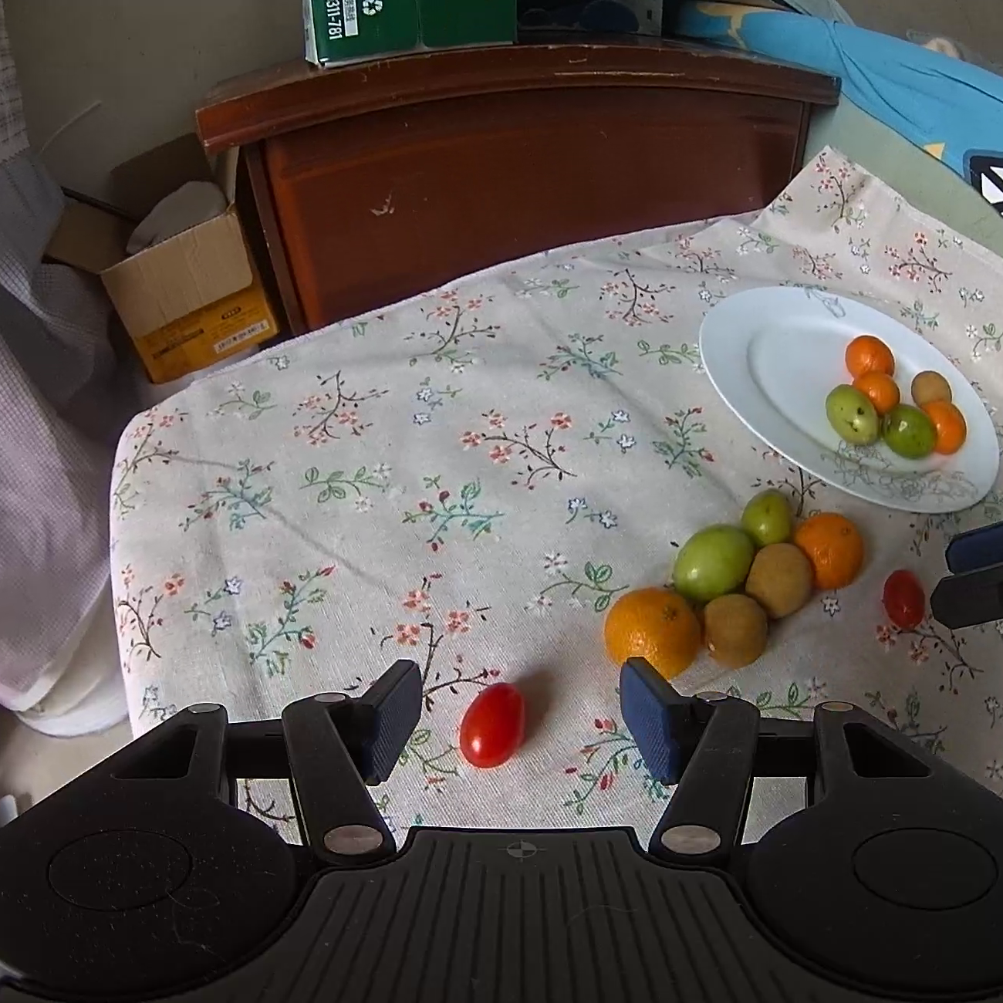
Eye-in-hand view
Q1. In standard image pixel coordinates, would the check x(the green fruit at <713, 562>) > x(the small red tomato at <494, 722>) pass?
A1. Yes

Q2. If I put my fingers on the left side of the green fruit at <713, 562>, from the camera's view, are they between the green fruit at <713, 562> and the small red tomato at <494, 722>?
A2. Yes

Q3. In a Cartesian frame with y pointing up over the image, would subtracting the y of the small red tomato at <494, 722> from the y of the green fruit at <713, 562> give a negative or positive number?
A3. Positive

